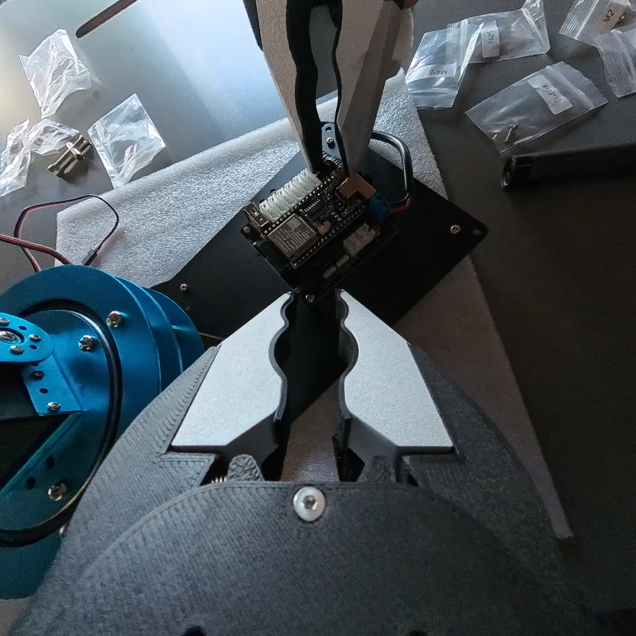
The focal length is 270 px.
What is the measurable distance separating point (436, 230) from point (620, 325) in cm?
9.9

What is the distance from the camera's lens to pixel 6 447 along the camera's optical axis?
8.4cm

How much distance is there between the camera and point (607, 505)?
118 mm

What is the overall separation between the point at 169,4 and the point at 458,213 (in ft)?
1.240

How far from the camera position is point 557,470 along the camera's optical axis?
12.4cm

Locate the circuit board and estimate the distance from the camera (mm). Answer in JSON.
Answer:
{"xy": [320, 234], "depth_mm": 133}

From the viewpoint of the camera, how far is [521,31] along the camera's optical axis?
0.175m

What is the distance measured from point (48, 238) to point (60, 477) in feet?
0.831

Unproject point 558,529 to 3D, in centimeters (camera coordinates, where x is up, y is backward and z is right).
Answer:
(-9.4, -11.8, 10.7)

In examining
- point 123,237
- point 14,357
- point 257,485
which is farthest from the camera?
point 123,237

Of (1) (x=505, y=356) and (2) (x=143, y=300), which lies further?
(1) (x=505, y=356)

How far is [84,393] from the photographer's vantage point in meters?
0.099

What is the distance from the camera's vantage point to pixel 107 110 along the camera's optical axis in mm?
267

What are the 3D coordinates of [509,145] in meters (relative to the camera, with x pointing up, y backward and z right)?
(0.105, -0.162, 0.116)

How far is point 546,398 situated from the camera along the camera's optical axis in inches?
5.17

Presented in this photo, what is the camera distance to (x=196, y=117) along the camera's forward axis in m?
0.234

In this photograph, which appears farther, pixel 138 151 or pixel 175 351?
pixel 138 151

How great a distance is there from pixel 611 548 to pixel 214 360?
0.183 metres
